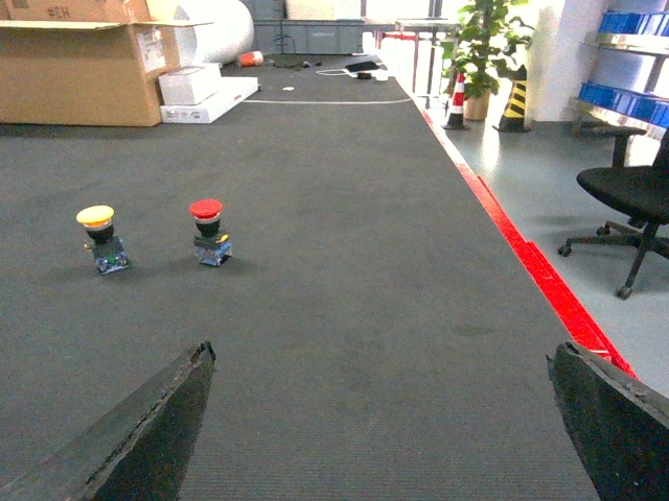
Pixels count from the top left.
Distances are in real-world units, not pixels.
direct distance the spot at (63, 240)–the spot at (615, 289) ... 206 cm
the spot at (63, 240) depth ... 59 cm
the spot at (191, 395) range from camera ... 9 cm
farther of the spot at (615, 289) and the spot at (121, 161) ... the spot at (615, 289)
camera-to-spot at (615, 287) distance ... 188 cm
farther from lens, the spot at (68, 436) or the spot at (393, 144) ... the spot at (393, 144)
